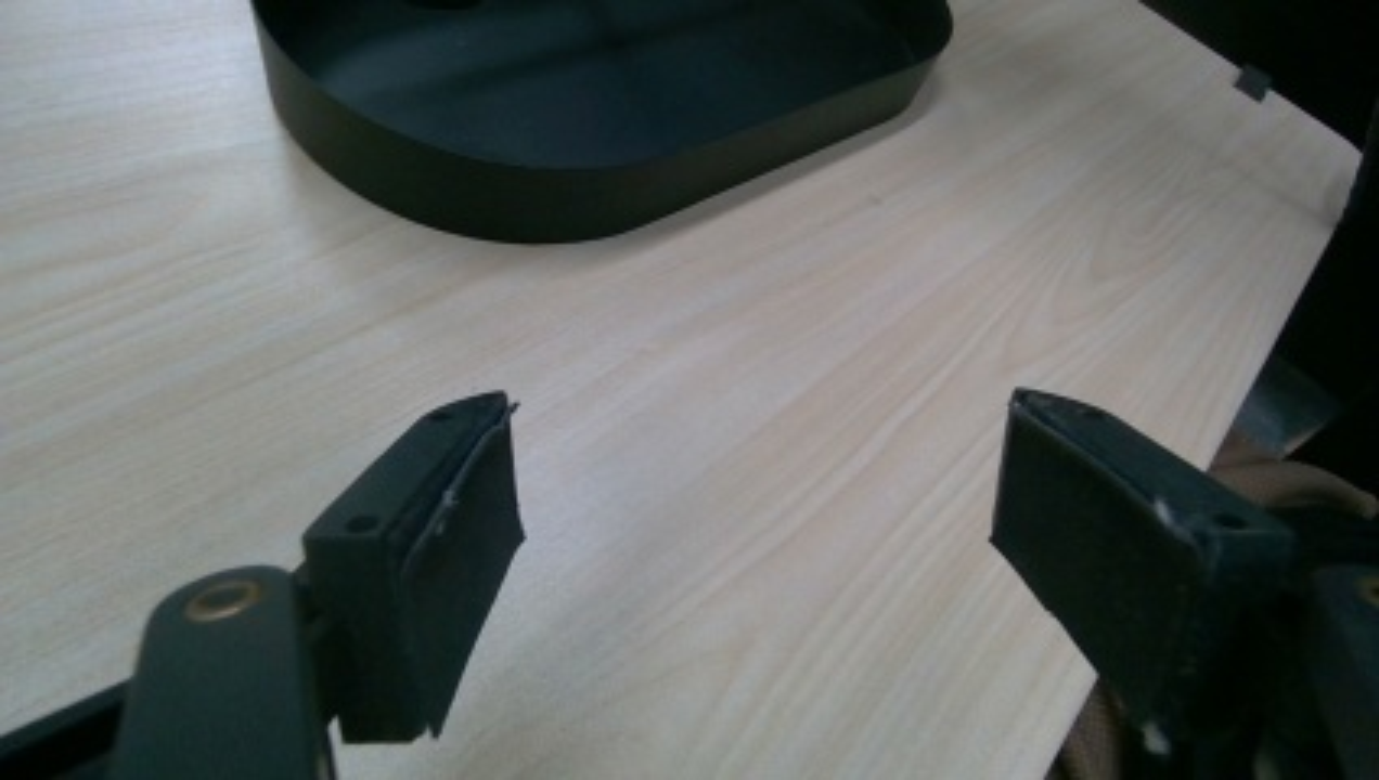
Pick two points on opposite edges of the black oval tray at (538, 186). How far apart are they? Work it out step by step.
Actual size: about 22.3 cm
Edges: (281, 121), (883, 121)
Size in the image = 883 - 281 = 602 px
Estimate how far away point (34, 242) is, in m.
0.168
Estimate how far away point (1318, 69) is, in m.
0.483
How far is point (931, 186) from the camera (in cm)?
29.0
